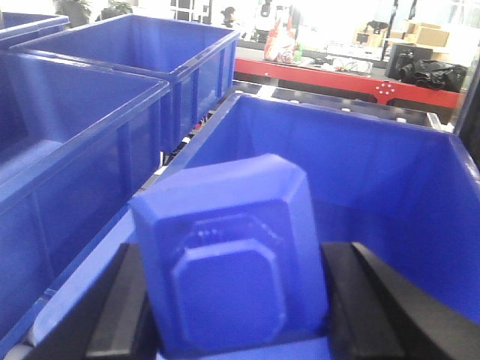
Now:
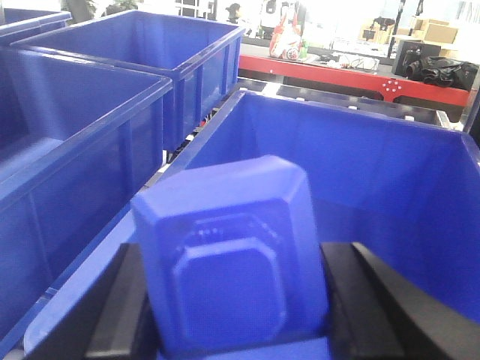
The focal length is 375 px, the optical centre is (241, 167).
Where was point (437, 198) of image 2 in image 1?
[427, 197]
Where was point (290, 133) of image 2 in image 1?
[285, 135]
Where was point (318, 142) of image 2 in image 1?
[312, 143]
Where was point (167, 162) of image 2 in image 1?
[164, 164]
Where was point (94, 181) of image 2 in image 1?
[94, 182]
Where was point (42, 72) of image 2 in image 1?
[41, 75]
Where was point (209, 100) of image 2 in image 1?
[205, 102]
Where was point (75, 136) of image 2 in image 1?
[75, 138]
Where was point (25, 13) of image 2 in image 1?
[23, 17]
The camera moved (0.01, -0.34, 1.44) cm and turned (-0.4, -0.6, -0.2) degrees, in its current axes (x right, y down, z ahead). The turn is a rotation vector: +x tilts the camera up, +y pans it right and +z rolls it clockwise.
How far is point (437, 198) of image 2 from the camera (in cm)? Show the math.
In image 1: (427, 197)
Lens distortion: small
Corrected for the turn = (427, 197) rotated by (0.4, 0.6, 0.2) degrees = (432, 195)
Parallax in x = 432 - 437 = -5 px, too small to triangulate
Estimated depth ≈ 55.9 cm
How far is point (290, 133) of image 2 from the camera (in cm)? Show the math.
In image 1: (285, 135)
Lens distortion: small
Corrected for the turn = (285, 135) rotated by (0.4, 0.6, 0.2) degrees = (289, 132)
Parallax in x = 289 - 290 = -1 px, too small to triangulate
Estimated depth ≈ 61.2 cm
